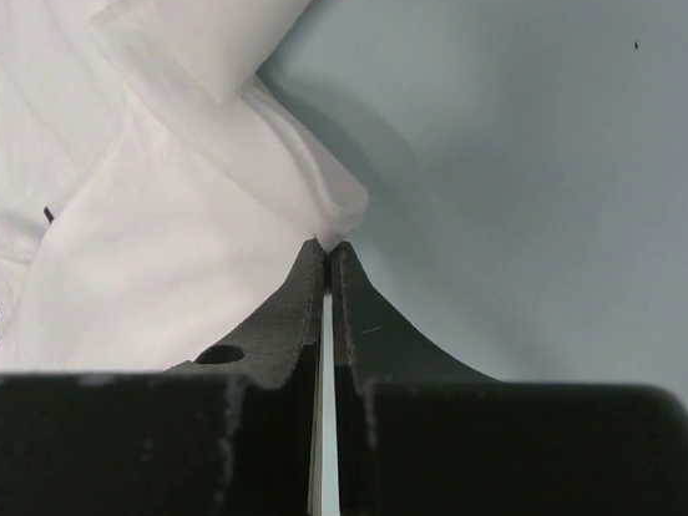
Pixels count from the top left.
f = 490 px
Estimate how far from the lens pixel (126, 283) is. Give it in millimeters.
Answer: 272
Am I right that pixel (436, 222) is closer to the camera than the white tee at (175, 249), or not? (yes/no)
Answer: Yes.
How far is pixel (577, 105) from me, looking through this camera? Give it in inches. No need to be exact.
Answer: 5
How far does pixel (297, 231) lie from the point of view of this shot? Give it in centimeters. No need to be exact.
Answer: 18
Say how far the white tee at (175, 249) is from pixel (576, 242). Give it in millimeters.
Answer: 183
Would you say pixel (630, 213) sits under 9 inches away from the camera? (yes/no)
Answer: Yes.
